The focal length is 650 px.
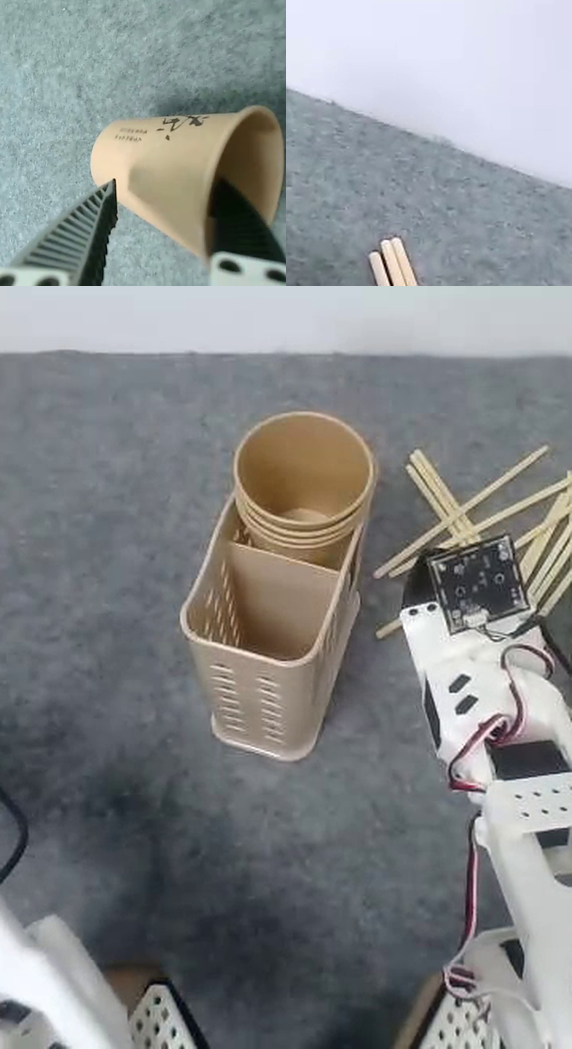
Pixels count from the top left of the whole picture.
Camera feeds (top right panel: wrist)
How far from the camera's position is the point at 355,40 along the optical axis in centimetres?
40.9

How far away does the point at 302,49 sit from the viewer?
1.349ft

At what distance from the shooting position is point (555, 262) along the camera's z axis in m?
0.372

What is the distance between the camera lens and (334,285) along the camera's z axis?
12.15 inches

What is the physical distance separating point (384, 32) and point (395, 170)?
0.275 feet

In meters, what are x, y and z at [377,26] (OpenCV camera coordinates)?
(-0.032, -0.070, 0.404)

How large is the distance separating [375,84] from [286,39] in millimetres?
62

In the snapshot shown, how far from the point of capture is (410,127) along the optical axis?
17.34 inches

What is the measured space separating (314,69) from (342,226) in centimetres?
12.3

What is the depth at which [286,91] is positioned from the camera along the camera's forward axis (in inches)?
16.58

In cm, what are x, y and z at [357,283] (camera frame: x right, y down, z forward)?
(-3.5, 6.9, 31.4)

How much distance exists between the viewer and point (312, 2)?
0.398 metres

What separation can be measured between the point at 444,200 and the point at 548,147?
0.087 metres

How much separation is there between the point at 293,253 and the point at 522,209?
153 mm

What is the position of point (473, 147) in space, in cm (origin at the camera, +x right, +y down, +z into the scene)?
(2.9, 0.3, 44.3)

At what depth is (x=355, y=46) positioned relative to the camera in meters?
0.410

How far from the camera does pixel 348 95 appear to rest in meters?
0.427

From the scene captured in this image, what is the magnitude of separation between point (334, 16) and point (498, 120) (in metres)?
0.122
